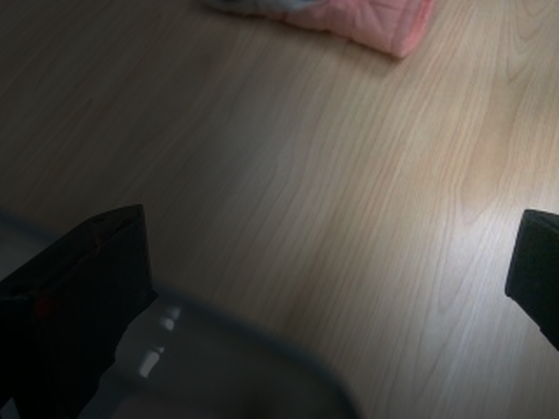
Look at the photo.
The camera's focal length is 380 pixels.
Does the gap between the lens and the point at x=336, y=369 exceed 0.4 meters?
No
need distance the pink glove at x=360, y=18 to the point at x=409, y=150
0.102 meters
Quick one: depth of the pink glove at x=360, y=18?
0.268 meters
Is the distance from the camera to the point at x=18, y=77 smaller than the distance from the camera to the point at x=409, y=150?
No
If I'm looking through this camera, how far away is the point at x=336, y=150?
0.261 meters
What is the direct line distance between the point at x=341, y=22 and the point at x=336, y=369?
0.238 meters
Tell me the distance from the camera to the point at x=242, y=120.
0.276 meters
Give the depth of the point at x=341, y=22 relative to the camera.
0.277 meters
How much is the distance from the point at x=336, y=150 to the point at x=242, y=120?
0.072 meters
